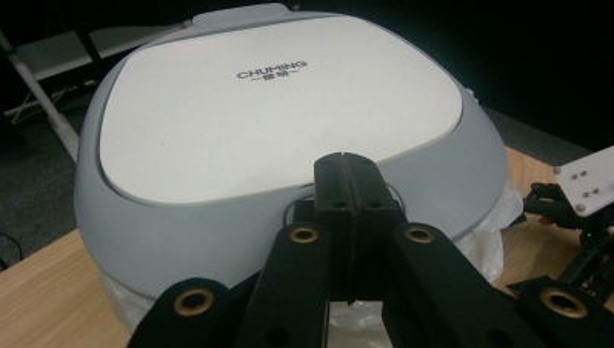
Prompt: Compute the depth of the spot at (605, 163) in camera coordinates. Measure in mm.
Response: It's 276 millimeters away.

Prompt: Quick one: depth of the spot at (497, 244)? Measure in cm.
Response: 12.6 centimeters from the camera.

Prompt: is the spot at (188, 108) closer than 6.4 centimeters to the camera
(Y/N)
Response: N

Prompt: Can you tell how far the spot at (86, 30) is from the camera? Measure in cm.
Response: 74.6 centimeters.

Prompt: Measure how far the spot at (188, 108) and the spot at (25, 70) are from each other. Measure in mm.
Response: About 1652 millimeters.

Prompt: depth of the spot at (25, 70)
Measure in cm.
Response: That's 133.8 centimeters.

